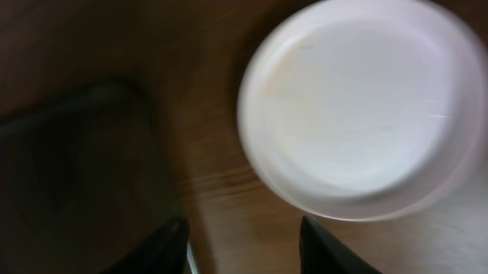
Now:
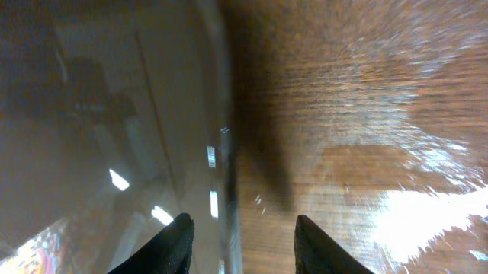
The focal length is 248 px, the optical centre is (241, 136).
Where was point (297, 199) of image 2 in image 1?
[188, 151]
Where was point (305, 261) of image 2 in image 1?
on the gripper
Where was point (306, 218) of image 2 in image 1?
on the gripper
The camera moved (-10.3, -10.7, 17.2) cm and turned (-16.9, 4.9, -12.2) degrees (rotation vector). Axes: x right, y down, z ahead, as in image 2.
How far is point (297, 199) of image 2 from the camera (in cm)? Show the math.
In image 1: (188, 151)
Lens distortion: small
Without the rotation = (188, 151) rotated by (16.9, -4.9, 12.2) degrees = (169, 62)
Disparity in y = 62 - 199 = -137 px
Pixels from centre = 62 - 136 = -74 px
Depth = (focal length * move down - pixels from centre * move ahead) / disparity = (248 * (-10.7) - (-74) * 17.2) / (-137) = (-2653.6 - (-1272.8)) / (-137) = -1380.8 / (-137) = 10.1 cm
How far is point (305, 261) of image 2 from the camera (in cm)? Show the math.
In image 1: it moves with the camera, so can't triangulate
Depth ≈ 7.9 cm
